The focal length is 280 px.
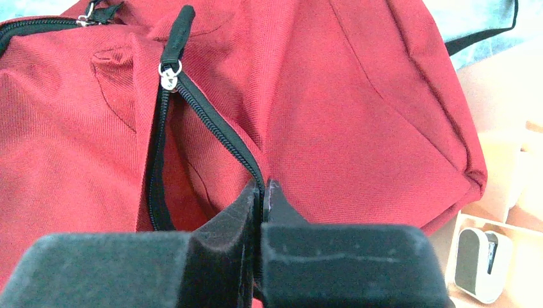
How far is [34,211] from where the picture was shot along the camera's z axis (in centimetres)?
18.9

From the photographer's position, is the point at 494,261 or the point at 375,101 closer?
the point at 375,101

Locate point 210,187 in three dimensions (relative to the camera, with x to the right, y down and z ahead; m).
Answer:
(-0.046, 0.024, 0.192)

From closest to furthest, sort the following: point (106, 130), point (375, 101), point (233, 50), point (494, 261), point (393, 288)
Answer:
1. point (393, 288)
2. point (106, 130)
3. point (233, 50)
4. point (375, 101)
5. point (494, 261)

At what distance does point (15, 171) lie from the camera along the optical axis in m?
0.19

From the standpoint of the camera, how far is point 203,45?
20.5 cm

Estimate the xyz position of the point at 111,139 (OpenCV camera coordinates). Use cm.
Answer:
(-11.1, -0.9, 18.6)

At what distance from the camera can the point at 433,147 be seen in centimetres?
22.7

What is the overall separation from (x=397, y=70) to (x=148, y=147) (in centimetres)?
20.4

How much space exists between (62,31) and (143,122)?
0.11 meters

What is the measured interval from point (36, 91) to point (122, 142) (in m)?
0.07

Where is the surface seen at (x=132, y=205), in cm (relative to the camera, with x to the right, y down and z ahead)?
(-9.7, 3.5, 18.6)

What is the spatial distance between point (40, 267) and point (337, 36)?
242mm

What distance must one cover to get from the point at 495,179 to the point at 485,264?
0.08m

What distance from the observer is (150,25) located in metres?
0.22

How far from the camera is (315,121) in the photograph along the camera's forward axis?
219 mm

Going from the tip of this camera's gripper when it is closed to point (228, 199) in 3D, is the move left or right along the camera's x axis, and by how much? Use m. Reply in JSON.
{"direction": "left", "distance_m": 0.027}

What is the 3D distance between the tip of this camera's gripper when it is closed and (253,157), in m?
0.02

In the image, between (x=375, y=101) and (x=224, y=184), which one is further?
(x=375, y=101)

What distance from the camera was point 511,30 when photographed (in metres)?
0.33

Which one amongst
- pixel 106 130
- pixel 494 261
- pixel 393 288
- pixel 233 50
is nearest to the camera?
pixel 393 288

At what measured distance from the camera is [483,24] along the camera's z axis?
1.062 feet

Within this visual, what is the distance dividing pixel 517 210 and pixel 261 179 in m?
0.28

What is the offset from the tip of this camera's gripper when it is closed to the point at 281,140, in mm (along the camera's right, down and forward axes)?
(9, -28, 58)

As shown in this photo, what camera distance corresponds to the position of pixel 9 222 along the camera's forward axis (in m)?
0.19

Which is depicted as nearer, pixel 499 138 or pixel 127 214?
pixel 127 214

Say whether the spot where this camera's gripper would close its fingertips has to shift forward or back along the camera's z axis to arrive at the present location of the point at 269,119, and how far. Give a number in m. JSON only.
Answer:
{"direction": "forward", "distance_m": 0.057}
